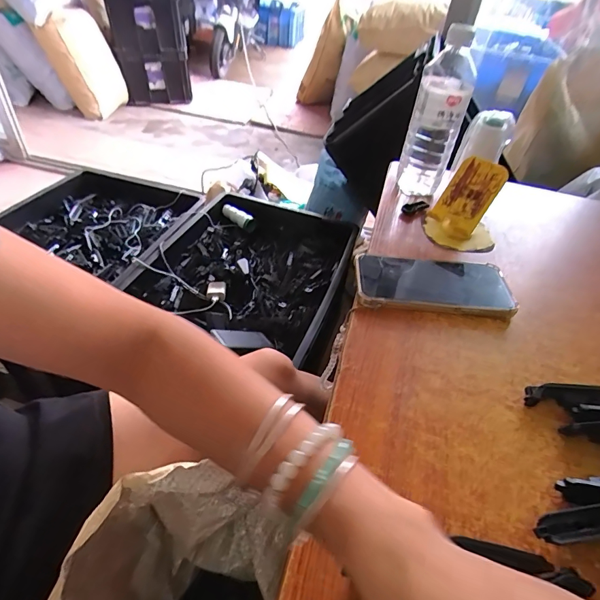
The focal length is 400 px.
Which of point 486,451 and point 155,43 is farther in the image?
point 155,43

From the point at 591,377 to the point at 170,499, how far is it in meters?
0.39

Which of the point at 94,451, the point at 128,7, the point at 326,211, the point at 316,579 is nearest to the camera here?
the point at 316,579

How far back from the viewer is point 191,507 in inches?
13.04

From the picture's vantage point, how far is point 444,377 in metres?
0.37

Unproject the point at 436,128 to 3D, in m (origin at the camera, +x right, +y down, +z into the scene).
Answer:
(0.186, -0.234, 0.543)

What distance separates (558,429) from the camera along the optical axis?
0.33 meters

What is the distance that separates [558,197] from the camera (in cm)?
67.1

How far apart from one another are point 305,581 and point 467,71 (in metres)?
0.59

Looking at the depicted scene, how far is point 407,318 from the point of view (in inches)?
16.40

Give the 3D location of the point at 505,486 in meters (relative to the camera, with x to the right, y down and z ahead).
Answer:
(0.151, 0.137, 0.293)

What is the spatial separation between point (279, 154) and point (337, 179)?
1138 millimetres

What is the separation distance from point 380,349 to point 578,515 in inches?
7.23

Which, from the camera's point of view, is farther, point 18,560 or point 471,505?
point 18,560

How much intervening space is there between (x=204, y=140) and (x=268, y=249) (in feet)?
4.86

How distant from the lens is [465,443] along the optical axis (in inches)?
12.56

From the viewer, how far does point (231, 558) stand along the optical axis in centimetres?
36.7

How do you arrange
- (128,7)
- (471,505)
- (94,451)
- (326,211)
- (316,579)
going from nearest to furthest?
1. (316,579)
2. (471,505)
3. (94,451)
4. (326,211)
5. (128,7)

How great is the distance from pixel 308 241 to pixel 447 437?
77.6 cm

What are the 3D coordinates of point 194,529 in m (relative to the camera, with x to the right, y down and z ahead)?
(-0.088, 0.192, 0.334)

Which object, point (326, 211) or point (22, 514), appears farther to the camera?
point (326, 211)

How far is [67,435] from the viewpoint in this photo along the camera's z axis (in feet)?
1.21

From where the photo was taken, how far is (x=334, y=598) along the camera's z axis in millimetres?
233
